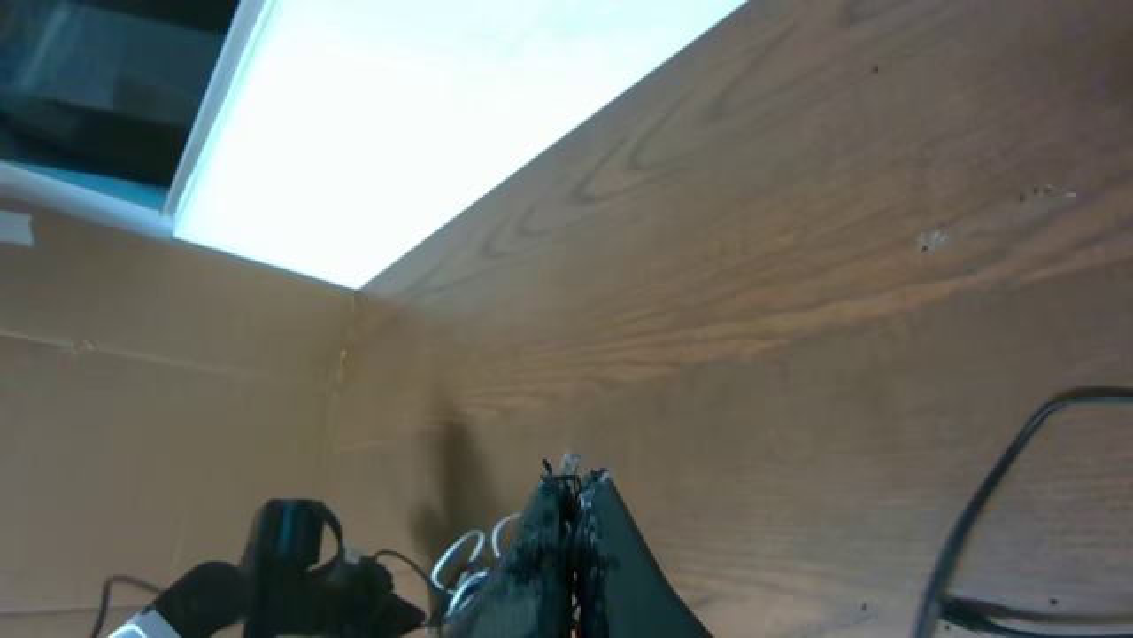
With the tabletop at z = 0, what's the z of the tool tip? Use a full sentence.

The fingertips are 32.9 centimeters off the tabletop.

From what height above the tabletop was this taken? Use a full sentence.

The camera is 39.5 centimeters above the tabletop.

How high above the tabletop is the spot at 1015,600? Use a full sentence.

Relative to the tabletop, the height of the spot at 1015,600 is 0.0 centimeters.

